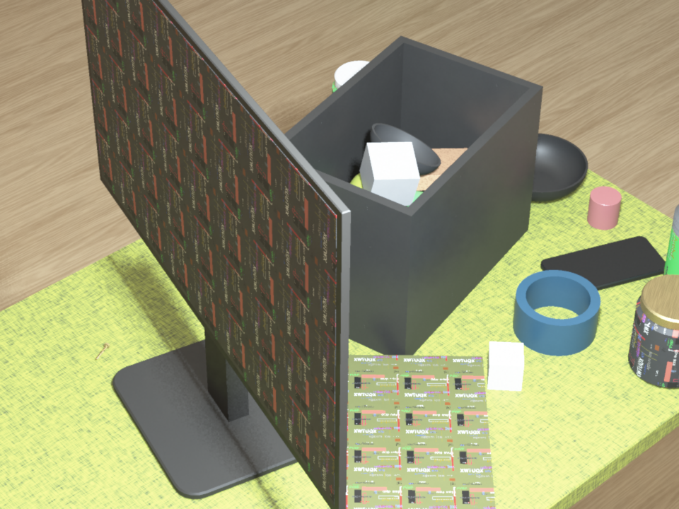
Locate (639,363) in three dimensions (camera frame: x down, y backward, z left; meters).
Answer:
(0.125, -1.900, -0.343)

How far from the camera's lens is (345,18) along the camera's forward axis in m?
3.85

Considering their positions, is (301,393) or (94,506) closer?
(301,393)

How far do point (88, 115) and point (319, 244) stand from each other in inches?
87.39

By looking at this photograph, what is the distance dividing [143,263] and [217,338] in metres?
0.34

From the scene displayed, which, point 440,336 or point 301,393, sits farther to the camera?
point 440,336

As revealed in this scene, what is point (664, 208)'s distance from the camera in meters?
3.31

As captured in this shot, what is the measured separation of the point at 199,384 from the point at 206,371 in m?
0.04

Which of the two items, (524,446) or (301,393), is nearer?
(301,393)

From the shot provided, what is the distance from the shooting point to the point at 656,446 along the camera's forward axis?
2.81m

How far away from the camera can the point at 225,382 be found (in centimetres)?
180.9

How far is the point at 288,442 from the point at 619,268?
0.59 m

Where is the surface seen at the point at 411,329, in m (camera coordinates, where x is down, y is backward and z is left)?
(0.086, -1.911, -0.082)

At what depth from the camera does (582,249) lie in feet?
6.83

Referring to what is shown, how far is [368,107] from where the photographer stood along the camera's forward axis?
6.689 ft

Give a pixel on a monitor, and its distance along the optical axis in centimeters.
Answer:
[223, 259], 165.1 centimeters

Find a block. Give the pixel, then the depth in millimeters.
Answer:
(505, 366), 1877 millimeters

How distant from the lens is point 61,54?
3.73 meters

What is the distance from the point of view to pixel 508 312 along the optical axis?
6.574 feet
